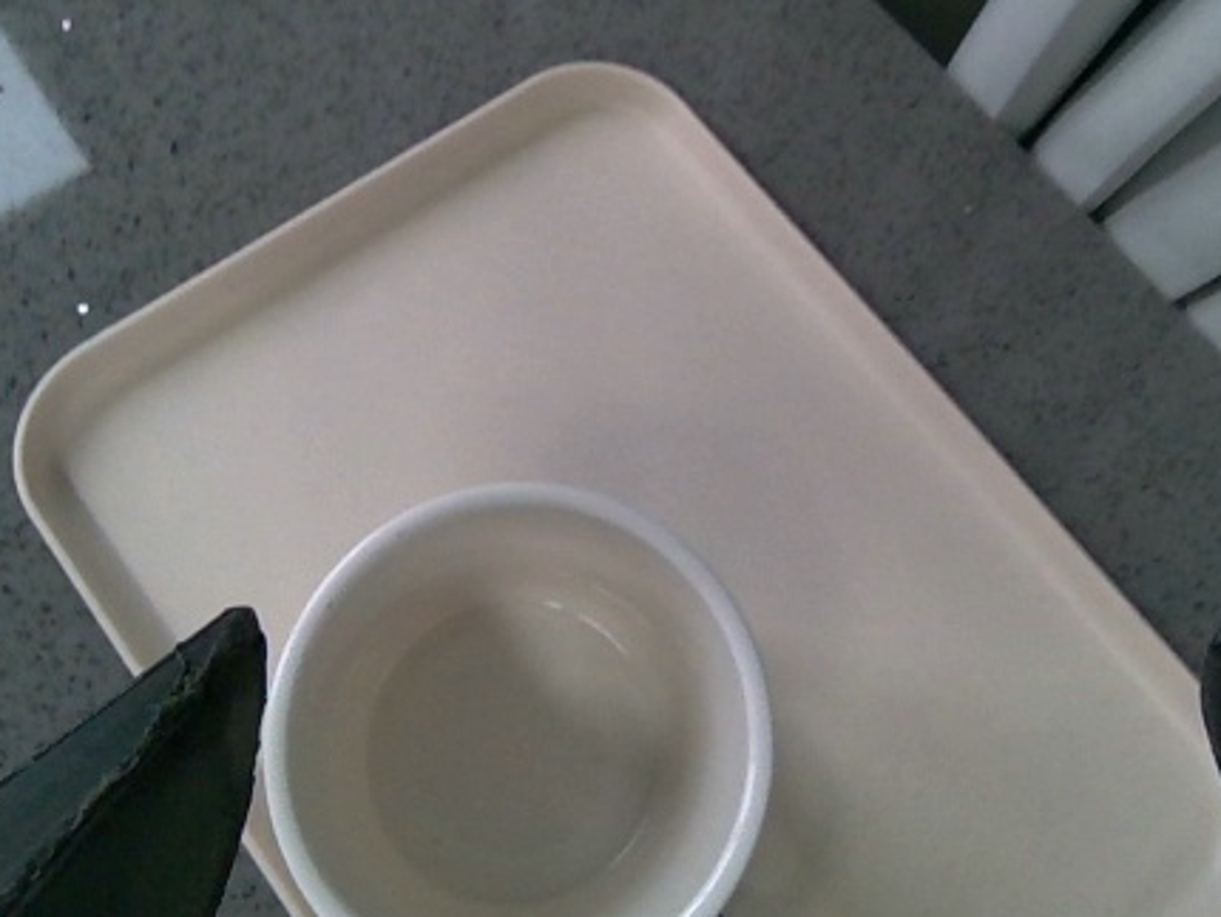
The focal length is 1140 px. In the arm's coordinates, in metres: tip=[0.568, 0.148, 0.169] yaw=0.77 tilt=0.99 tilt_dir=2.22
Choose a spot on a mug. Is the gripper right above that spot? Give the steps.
Mug: at (518, 748)
Spot straight below the gripper: (516, 836)
Offset right in the image ≈ -0.001 m
Offset up in the image ≈ 0.020 m
Image right, in the arm's axes = (cos(yaw), sin(yaw)) = (cos(0.77), sin(0.77)) = (0.718, 0.696)
Image up, in the arm's axes = (-sin(yaw), cos(yaw)) = (-0.696, 0.718)
Move = offset right * image right + offset up * image up = -0.001 * (0.718, 0.696) + 0.020 * (-0.696, 0.718) = (-0.015, 0.014) m
New position = tip + move = (0.568, 0.148) + (-0.015, 0.014) = (0.553, 0.162) m
Length of the move = sqrt((-0.015)^2 + 0.014^2) = 0.021 m
Lined up (within 0.02 m)? 0.021 >= 0.02, so no
